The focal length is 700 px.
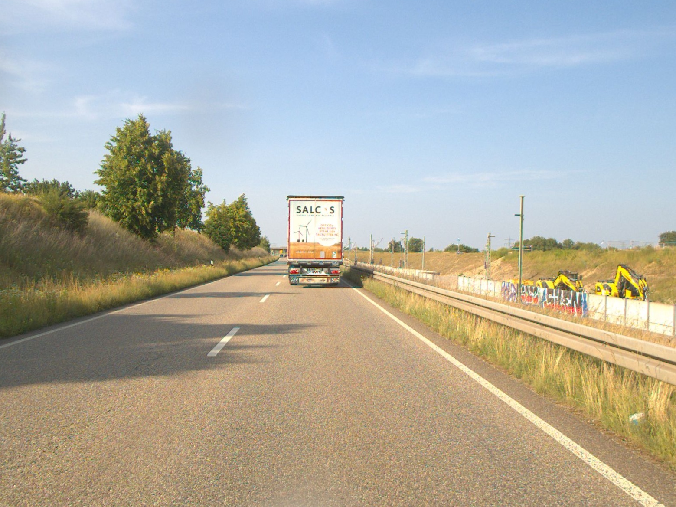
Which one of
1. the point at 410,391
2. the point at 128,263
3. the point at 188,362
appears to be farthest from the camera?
the point at 128,263

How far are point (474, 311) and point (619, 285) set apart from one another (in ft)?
160

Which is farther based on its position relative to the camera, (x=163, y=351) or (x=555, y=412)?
(x=163, y=351)

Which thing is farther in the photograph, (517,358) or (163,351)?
(163,351)

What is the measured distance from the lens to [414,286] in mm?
21549

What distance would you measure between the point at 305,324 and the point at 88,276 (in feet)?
51.4

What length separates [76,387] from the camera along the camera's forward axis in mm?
8168

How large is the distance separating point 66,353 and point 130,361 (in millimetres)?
1527

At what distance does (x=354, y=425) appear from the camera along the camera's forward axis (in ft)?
20.8

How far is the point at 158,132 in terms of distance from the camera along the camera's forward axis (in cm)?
4825

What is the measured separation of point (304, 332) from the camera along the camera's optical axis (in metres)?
14.1

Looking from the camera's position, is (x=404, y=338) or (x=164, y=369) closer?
(x=164, y=369)

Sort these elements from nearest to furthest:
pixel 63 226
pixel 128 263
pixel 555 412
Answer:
1. pixel 555 412
2. pixel 63 226
3. pixel 128 263

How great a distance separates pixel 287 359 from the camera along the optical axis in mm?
10403

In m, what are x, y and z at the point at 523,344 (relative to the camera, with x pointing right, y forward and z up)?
(2.49, 9.46, -1.17)

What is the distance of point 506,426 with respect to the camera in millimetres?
6427

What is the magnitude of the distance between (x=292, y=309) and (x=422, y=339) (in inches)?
285

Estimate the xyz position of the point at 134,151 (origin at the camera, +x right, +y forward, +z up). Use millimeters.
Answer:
(-13538, 46361, 6485)

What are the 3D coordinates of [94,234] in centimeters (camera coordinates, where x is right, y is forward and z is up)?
(-1299, 3716, 94)

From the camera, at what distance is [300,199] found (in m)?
31.2

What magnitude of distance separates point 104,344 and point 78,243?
62.7 ft

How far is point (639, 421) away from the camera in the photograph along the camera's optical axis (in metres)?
5.95

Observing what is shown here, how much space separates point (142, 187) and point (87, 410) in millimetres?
41216
